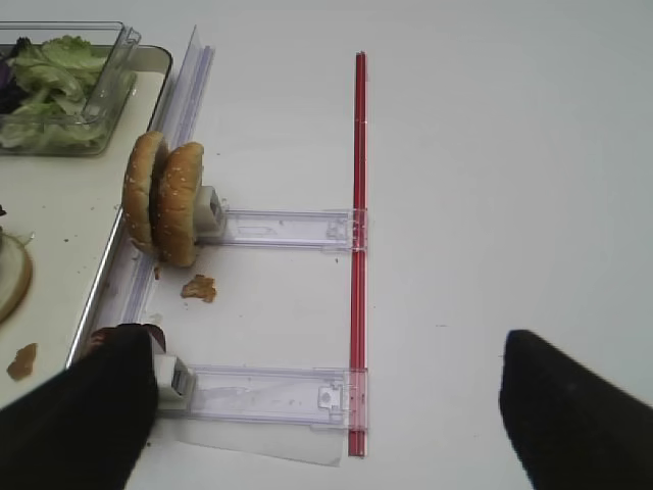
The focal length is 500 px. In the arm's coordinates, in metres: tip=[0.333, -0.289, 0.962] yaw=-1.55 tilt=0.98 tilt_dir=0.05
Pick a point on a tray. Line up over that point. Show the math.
Tray: pixel (59, 201)
Going straight down, the gripper lands: below the picture
Gap right in the picture ≈ -0.234 m
Gap up in the picture ≈ 0.218 m
Picture right, in the arm's axes = (cos(yaw), sin(yaw)) = (cos(-1.55), sin(-1.55)) = (0.021, -1.000)
Picture up, in the arm's axes = (-sin(yaw), cos(yaw)) = (1.000, 0.021)
Move = gap right × picture right + gap up × picture up = -0.234 × (0.021, -1.000) + 0.218 × (1.000, 0.021) = (0.213, 0.239) m
Goal = tip + move = (0.333, -0.289) + (0.213, 0.239) = (0.546, -0.050) m
Distance to move = √(0.213² + 0.239²) = 0.320 m
Lined up already (within 0.02 m)? 0.320 ≥ 0.02, so no
